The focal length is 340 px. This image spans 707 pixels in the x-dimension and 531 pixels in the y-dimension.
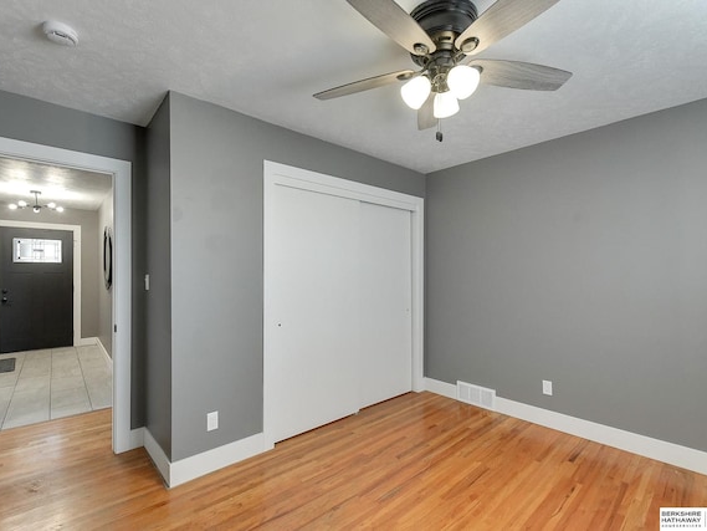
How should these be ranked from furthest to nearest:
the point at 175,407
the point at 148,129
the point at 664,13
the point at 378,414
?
the point at 378,414, the point at 148,129, the point at 175,407, the point at 664,13

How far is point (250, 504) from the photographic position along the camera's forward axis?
77.3 inches

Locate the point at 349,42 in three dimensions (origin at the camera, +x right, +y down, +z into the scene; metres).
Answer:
(-0.02, -1.10, 1.68)

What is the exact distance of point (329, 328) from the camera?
303cm

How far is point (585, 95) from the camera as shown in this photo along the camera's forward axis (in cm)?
219

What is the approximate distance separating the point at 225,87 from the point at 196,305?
1388 millimetres

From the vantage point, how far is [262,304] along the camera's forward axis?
2.56 m

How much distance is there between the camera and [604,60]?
1825 millimetres

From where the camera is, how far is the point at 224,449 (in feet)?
7.66

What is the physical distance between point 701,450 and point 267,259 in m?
3.22

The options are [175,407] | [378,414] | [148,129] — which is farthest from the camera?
[378,414]

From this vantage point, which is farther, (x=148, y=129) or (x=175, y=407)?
(x=148, y=129)

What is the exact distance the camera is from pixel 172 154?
2.16 m

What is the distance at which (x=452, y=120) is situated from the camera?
2.52 meters

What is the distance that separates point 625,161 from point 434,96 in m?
1.87

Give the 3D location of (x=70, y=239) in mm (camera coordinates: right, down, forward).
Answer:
(-5035, -464, 6032)

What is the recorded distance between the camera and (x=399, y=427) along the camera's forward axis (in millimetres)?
2958

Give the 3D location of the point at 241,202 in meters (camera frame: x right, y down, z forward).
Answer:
(-0.81, -0.46, 2.45)

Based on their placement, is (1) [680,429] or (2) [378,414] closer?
(1) [680,429]

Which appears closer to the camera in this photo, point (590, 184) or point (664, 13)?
point (664, 13)

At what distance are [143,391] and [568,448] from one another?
10.8 ft

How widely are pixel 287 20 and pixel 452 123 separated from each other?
58.5 inches

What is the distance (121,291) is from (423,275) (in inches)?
113
